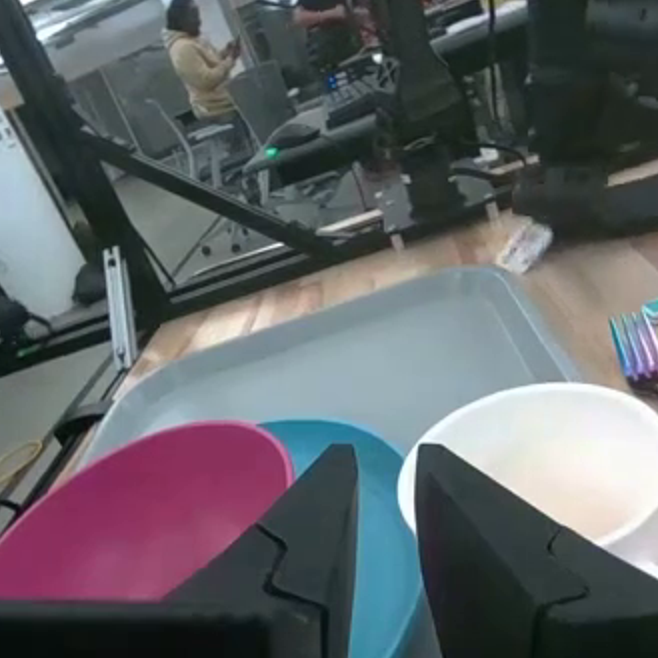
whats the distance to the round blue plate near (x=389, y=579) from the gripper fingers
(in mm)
213 millimeters.
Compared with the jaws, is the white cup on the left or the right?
Right.
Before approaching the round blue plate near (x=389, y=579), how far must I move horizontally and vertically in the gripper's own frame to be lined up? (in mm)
21 millimeters to the right, 149 millimeters down.
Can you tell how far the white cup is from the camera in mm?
238 millimeters.
